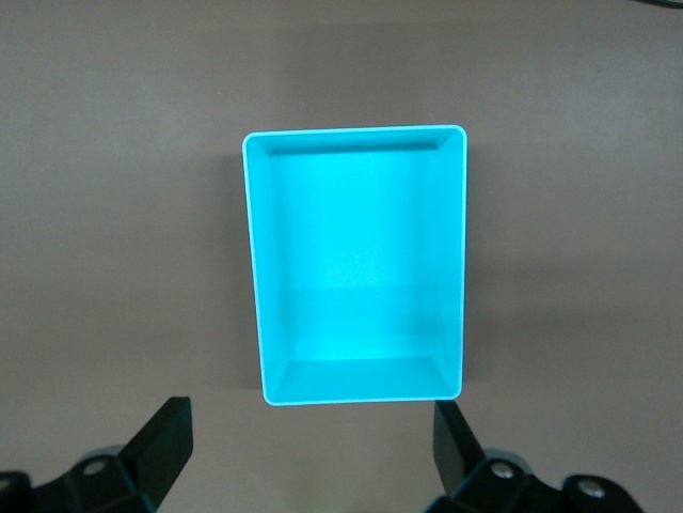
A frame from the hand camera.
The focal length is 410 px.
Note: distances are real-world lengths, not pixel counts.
Input: Judging from the image, how far is the spot at x=520, y=93 from the spot at x=608, y=268? Answer in a sentence.
Output: It's about 10.5 in.
Input: How far back from the lens is the spot at x=426, y=205? Tell me briefly.
Output: Roughly 21.6 in.
Input: Find the depth of the spot at x=608, y=268. Tell me briefly.
Output: Estimated at 22.2 in.
Input: Checking: how far is the spot at x=354, y=314 from my camera right now? Answer in a sentence.
Output: The spot at x=354, y=314 sits about 22.8 in away.
Input: What depth would a depth sensor at the camera report for the spot at x=377, y=221? Tell me briefly.
Output: Depth: 21.8 in.
Input: What depth would a depth sensor at the camera report for the spot at x=520, y=93? Tell me briefly.
Output: Approximately 20.6 in.
Input: how about the spot at x=381, y=105, is it farther than 12 in from the camera
Reply YES or NO.
Output: YES
Input: what's the real distance the spot at x=377, y=221 to the spot at x=354, y=314
Tell me briefly.
Output: About 5.2 in, straight-line.
